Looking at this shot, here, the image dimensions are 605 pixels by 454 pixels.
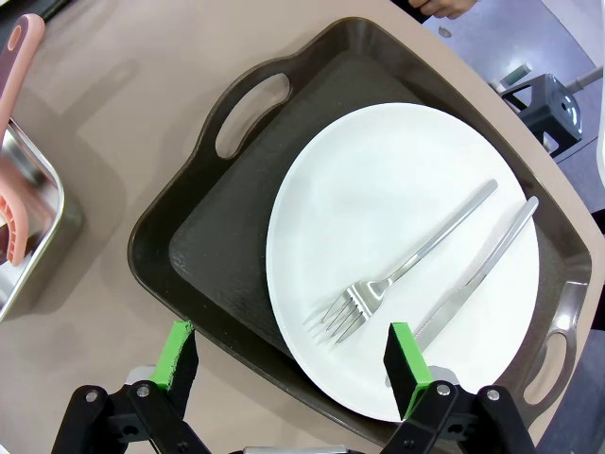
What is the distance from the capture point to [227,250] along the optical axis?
24.0 centimetres

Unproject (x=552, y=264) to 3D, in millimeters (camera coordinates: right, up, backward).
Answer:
(276, -35, -308)

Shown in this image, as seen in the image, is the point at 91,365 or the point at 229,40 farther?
the point at 229,40

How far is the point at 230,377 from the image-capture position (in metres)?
0.23

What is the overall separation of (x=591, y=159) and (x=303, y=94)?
214.1 cm

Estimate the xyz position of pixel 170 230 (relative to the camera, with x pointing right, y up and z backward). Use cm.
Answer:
(-9.3, 0.2, -22.9)

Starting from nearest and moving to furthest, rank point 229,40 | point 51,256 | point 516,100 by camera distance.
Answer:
point 51,256 → point 229,40 → point 516,100

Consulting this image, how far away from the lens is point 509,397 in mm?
81

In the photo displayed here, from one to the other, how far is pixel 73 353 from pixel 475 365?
1.072ft

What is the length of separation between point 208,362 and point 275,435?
0.08m

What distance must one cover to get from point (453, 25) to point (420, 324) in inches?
65.26

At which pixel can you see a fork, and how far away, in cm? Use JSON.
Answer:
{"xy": [368, 295], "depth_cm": 24.9}

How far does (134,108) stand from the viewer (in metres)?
0.24

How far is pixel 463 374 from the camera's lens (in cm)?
25.0

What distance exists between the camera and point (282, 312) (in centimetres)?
22.3

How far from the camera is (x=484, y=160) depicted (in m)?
0.28

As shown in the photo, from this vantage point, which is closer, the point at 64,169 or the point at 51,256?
the point at 51,256

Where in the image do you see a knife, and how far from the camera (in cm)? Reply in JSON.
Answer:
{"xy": [473, 279], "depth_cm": 26.6}

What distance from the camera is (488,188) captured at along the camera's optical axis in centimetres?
28.5
